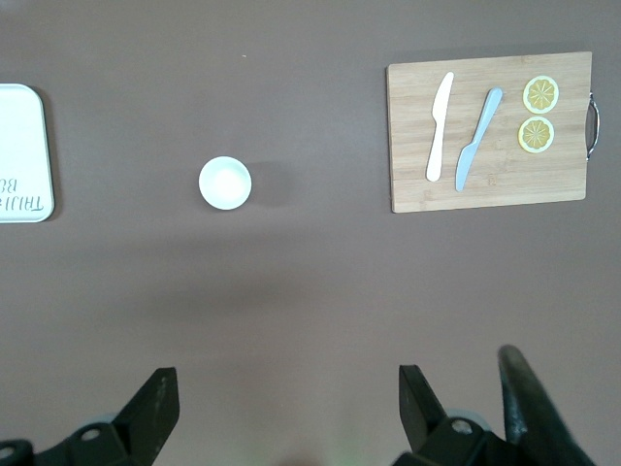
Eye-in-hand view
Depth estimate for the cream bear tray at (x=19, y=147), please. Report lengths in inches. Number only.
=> 24.1
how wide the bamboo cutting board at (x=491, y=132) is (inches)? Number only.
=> 12.9
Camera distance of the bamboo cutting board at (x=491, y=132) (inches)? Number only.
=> 24.2
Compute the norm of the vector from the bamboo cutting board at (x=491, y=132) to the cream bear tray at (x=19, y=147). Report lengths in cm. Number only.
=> 77.6
